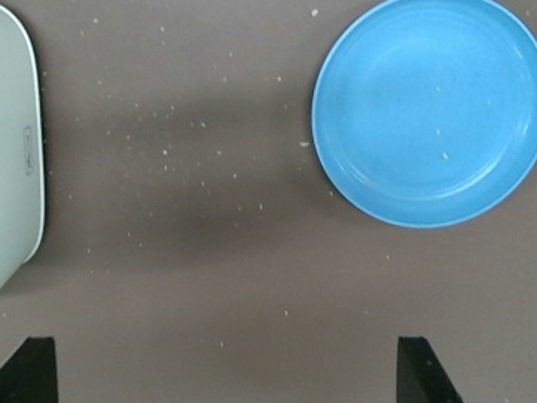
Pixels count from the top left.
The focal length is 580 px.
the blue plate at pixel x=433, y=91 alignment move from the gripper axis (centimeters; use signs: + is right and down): (15.1, -6.7)
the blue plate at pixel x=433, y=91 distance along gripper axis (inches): 12.9
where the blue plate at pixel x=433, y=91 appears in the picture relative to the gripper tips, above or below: above
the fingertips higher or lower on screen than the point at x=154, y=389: higher
